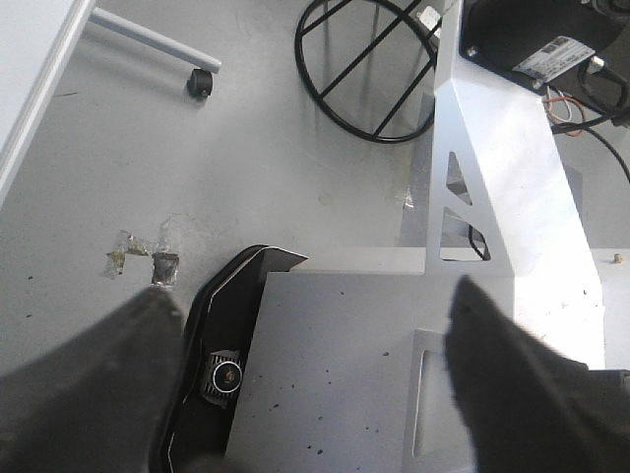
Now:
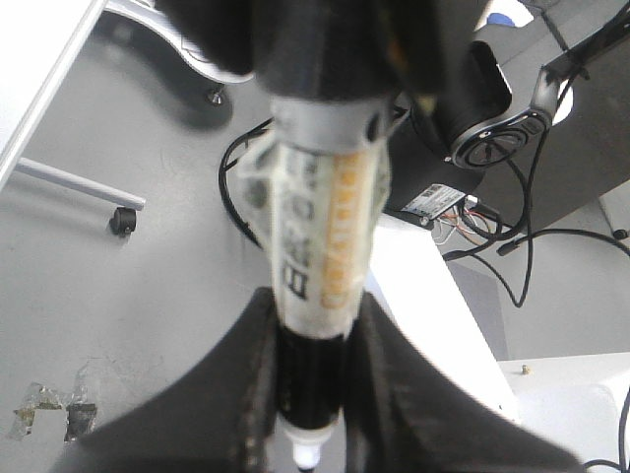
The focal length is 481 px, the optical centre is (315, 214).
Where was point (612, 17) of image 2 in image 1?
out of view
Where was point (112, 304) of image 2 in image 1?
[191, 165]
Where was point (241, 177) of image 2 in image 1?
moved
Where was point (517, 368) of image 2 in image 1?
[609, 256]
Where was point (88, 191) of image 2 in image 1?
[165, 49]
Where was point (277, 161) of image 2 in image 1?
moved
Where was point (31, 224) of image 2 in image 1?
[113, 80]
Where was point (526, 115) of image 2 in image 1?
out of view
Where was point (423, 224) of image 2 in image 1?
[536, 87]
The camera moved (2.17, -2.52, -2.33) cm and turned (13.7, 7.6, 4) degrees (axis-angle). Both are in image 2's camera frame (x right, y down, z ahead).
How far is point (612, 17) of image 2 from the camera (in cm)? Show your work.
Same point in image 1: out of view, so can't triangulate
Depth ≈ 33.0 cm
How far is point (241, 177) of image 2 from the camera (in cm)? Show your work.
Same point in image 1: it moved, so can't triangulate
Depth ≈ 9.3 cm
